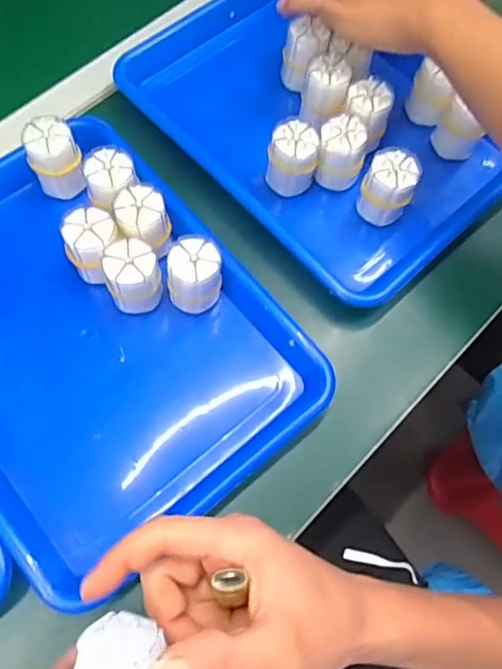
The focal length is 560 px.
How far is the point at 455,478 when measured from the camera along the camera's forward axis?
1.100m

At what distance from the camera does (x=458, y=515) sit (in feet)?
3.634

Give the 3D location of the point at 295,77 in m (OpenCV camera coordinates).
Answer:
(0.042, -0.239, 0.519)

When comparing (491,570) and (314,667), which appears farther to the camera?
(491,570)

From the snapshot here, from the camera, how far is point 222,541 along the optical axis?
272 millimetres

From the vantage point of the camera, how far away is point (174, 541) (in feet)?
0.898

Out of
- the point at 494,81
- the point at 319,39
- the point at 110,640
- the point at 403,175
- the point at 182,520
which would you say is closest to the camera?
the point at 110,640

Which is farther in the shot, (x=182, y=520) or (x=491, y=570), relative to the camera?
(x=491, y=570)

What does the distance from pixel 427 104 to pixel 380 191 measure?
0.439 feet

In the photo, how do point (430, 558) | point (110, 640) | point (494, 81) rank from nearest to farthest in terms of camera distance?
point (110, 640)
point (494, 81)
point (430, 558)

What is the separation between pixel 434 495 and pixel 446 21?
0.940 m

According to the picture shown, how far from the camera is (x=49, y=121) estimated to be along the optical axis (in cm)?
44.3

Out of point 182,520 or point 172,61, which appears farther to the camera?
point 172,61

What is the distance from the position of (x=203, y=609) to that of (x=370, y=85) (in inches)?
16.18

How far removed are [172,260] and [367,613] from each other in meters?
0.255

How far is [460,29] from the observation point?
401 millimetres

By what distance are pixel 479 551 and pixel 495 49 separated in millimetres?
967

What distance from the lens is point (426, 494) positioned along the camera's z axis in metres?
1.131

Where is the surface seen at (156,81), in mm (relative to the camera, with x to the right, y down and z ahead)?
(-87, -234, 515)

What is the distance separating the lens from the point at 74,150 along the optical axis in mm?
454

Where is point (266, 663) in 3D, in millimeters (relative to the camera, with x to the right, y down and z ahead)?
(7, 142, 246)

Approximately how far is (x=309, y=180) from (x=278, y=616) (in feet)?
1.169

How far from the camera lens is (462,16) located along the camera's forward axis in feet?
1.317
